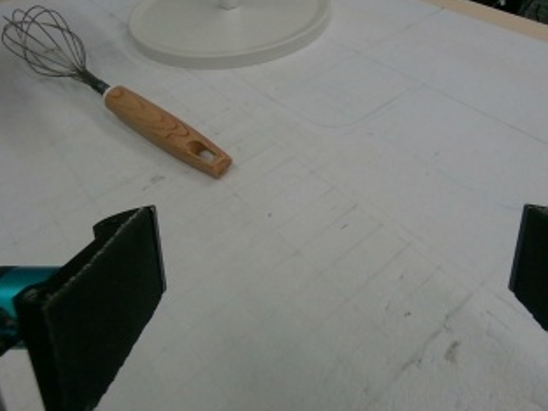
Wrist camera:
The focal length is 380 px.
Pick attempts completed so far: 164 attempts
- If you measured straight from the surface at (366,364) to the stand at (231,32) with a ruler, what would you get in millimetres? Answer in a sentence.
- A straight line from the surface at (366,364) to the stand at (231,32) would be 317 millimeters long.
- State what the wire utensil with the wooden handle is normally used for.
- It is normally used for beating or mixing ingredients such as eggs, cream or batter.
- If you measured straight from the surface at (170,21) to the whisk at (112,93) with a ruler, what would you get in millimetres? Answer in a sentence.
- The 3D distance between the surface at (170,21) and the whisk at (112,93) comes to 145 millimeters.
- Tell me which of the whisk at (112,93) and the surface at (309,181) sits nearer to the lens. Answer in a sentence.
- Of the whisk at (112,93) and the surface at (309,181), the lower depth value goes to the surface at (309,181).
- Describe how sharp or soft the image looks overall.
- The image looks slightly soft and grainy, but the main shapes are still easy to make out.
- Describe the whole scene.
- A whisk with a wooden handle lies on a pale, scuffed work surface marked with faint lines. Behind it is the round, off-white base of some object, and the dark pads of a gripper show at the left and right edges.
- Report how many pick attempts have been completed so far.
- 164 pick attempts have been completed so far.
